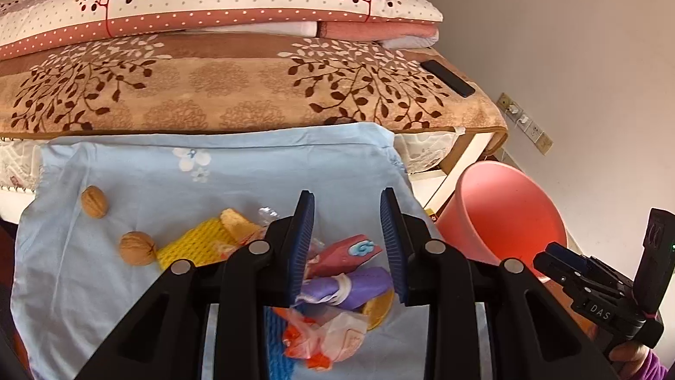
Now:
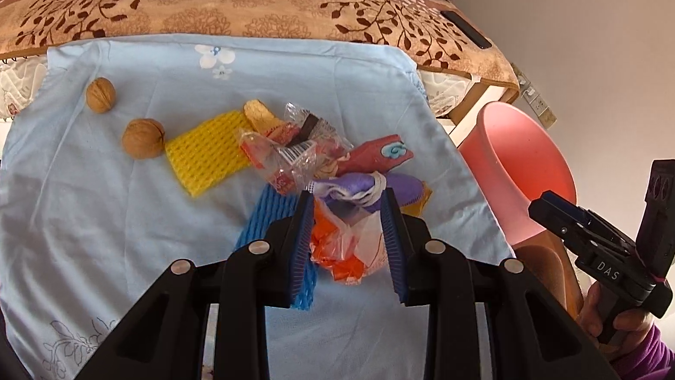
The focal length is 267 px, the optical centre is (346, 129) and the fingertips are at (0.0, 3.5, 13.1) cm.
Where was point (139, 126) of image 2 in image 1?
[131, 242]
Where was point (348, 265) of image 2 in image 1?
[316, 359]
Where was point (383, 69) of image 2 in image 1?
[357, 151]
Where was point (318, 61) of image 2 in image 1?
[290, 153]
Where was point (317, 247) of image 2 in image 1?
[288, 347]
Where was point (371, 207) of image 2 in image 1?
[340, 305]
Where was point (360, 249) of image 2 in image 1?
[326, 347]
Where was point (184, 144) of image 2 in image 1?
[172, 253]
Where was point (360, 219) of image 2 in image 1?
[327, 320]
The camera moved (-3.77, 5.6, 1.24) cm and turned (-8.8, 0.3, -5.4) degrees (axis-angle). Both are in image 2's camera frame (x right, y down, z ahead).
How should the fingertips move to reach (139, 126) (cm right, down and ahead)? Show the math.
Same point in image 1: (131, 242)
Lens distortion: too large to triangulate
Depth by eye ≈ 15.8 cm
Right of the camera ≈ -15.8 cm
Down from the camera ≈ -0.2 cm
From the fingertips = (right, down, depth) − fingertips = (-15.8, -0.2, 15.8) − (0.0, 3.5, 13.1) = (-15.8, -3.7, 2.7) cm
Would closing now pinch that exact spot? no
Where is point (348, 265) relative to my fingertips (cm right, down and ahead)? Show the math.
Same point in image 1: (316, 359)
Lens distortion: too large to triangulate
Depth by eye ≈ 14.8 cm
Right of the camera ≈ 0.1 cm
Down from the camera ≈ 8.3 cm
From the fingertips = (right, down, depth) − fingertips = (0.1, 8.3, 14.8) − (0.0, 3.5, 13.1) = (0.1, 4.8, 1.7) cm
Would closing now pinch that exact spot? no
